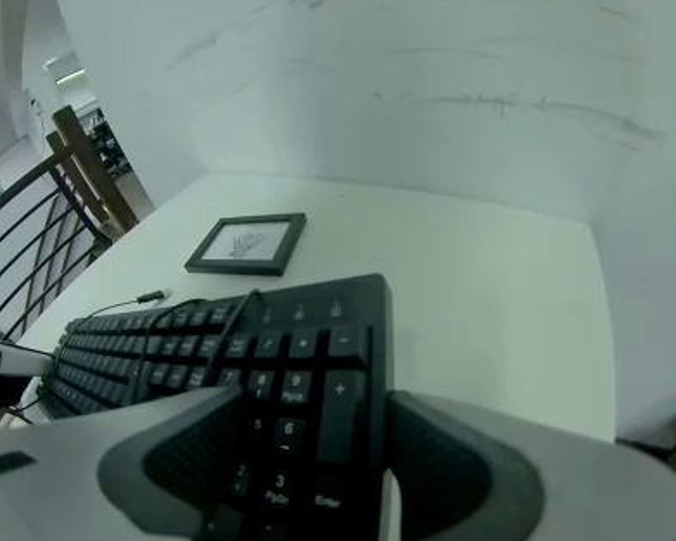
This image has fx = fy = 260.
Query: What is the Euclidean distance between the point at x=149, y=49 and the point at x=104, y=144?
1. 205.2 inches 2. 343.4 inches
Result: 1.
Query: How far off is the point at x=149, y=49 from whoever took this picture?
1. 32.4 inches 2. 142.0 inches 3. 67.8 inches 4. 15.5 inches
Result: 4.
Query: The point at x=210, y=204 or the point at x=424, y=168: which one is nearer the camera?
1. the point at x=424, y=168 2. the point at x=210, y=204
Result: 1.
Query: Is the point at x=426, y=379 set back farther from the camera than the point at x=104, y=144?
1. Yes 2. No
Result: 2.
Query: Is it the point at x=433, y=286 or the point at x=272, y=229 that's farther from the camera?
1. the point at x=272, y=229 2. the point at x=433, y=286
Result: 1.
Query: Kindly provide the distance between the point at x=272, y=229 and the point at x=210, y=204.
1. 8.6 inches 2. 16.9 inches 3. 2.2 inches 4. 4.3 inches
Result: 1.
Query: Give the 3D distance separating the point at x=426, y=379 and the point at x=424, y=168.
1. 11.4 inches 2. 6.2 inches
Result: 1.
